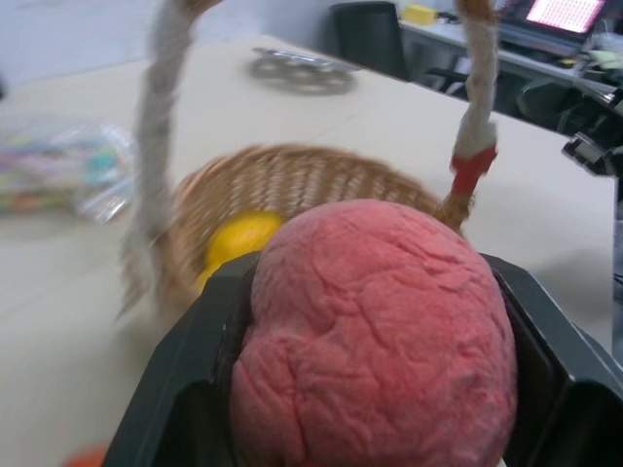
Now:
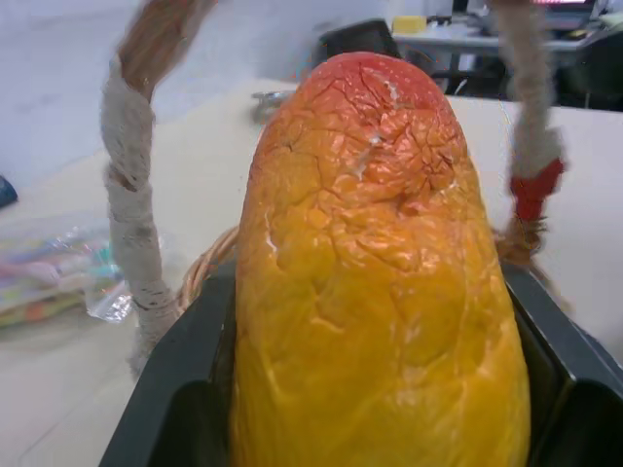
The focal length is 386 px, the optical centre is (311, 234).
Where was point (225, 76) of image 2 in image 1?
[231, 23]
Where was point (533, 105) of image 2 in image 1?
[479, 100]
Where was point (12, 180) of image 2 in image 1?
[0, 77]
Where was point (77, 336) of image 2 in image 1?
[61, 229]
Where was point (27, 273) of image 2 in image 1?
[19, 165]
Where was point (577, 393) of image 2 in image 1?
on the gripper
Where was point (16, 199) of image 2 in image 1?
[3, 97]
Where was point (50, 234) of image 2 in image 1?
[44, 135]
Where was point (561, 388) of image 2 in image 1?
on the gripper
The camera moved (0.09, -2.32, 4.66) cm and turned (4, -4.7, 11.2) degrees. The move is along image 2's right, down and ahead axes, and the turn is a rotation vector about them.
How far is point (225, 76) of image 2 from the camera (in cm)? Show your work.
Same point in image 1: (231, 23)
Lens distortion: small
With the camera's turn undone = (231, 23) rotated by (-4, 4.7, -11.2) degrees = (231, 75)
Disparity in x = 231 − 225 = 6 px, too small to triangulate
Estimated depth ≈ 83.9 cm
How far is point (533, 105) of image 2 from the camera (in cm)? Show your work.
Same point in image 1: (479, 100)
Lens distortion: small
With the camera's turn undone = (479, 100) rotated by (-4, 4.7, -11.2) degrees = (486, 92)
Disparity in x = 486 − 533 = -47 px
Pixels from centre = 486 − 311 = 175 px
Depth = (focal length × move right − pixels from centre × move ahead) ÷ disparity = (386 × 0.09 − 175 × 4.66) ÷ (-47) = (34.74 − 815.5) ÷ (-47) = -780.76 ÷ (-47) = 16.6 cm
